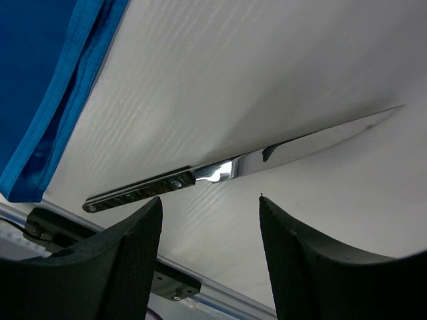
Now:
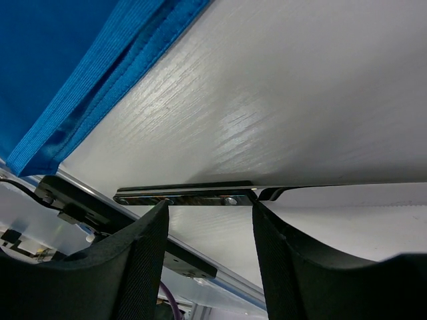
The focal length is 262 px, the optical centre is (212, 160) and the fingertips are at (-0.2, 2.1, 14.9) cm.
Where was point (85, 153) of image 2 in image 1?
[62, 177]
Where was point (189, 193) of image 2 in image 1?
[147, 186]
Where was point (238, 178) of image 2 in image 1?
[180, 165]
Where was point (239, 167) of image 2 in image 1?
[181, 154]
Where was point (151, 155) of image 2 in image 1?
[112, 164]
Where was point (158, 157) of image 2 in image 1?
[118, 165]
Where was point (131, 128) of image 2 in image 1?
[92, 142]
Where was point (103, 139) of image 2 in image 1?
[74, 158]
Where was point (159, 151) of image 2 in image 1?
[117, 159]
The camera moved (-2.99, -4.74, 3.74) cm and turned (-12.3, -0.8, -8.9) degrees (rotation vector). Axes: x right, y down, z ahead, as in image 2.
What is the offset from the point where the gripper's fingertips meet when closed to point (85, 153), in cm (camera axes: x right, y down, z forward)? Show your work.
In image 1: (62, 177)
Lens distortion: small
Corrected for the turn = (62, 177) rotated by (12.3, 0.8, 8.9) degrees = (68, 97)
Shift in y = 97 - 153 = -56 px
Pixels from centre = 97 - 160 = -63 px
Depth = (focal length × move down - pixels from centre × move ahead) / shift = (262 × (-4.74) - (-63) × 3.74) / (-56) = (-1241.88 - (-235.62)) / (-56) = -1006.26 / (-56) = 18.0 cm
Right of the camera = (x - centre x) × depth / focal length = (85 - 212) × 18.0 / 262 = -8.7 cm
Down from the camera = (y - centre y) × depth / focal length = (153 - 160) × 18.0 / 262 = -0.5 cm
Offset = (right, down, depth) - fingertips = (-8.7, -0.5, 18.0) - (-0.2, 2.1, 14.9) = (-8.5, -2.6, 3.1) cm
If I closed now, would that point be between the fingertips? no
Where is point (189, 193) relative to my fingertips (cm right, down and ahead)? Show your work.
In image 1: (147, 186)
Lens distortion: small
Corrected for the turn = (147, 186) rotated by (12.3, 0.8, 8.9) degrees = (152, 120)
Shift in y = 120 - 193 = -73 px
Pixels from centre = 120 - 160 = -40 px
Depth = (focal length × move down - pixels from centre × move ahead) / shift = (262 × (-4.74) - (-40) × 3.74) / (-73) = (-1241.88 - (-149.6)) / (-73) = -1092.28 / (-73) = 15.0 cm
Right of the camera = (x - centre x) × depth / focal length = (189 - 212) × 15.0 / 262 = -1.3 cm
Down from the camera = (y - centre y) × depth / focal length = (193 - 160) × 15.0 / 262 = 1.9 cm
Offset = (right, down, depth) - fingertips = (-1.3, 1.9, 15.0) - (-0.2, 2.1, 14.9) = (-1.1, -0.2, 0.1) cm
If I closed now, would that point be between the fingertips? yes
